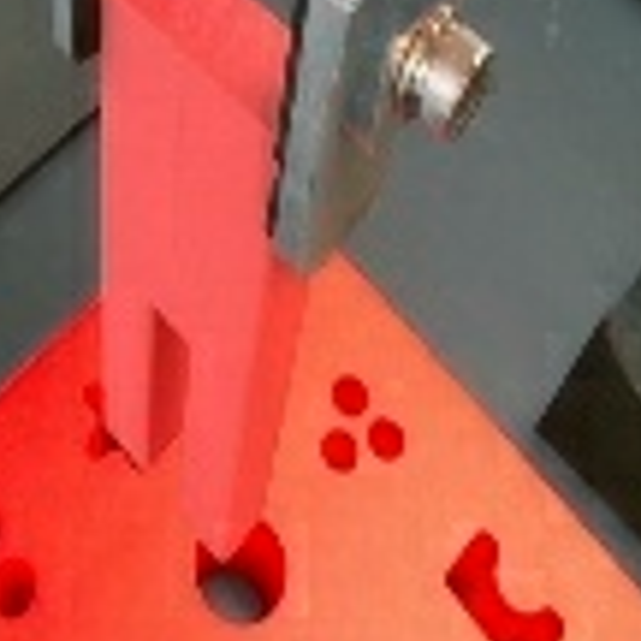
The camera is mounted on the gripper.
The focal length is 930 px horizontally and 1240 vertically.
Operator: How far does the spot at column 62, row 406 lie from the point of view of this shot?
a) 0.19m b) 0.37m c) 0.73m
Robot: b
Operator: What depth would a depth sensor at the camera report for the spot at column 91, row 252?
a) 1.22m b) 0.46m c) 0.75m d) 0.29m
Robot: b
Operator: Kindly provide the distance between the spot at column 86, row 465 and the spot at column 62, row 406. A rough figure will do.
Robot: 0.02m
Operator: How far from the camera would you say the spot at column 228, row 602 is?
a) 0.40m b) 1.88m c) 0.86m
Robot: a
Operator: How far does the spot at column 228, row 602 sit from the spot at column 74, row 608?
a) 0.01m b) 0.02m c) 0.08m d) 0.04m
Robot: c
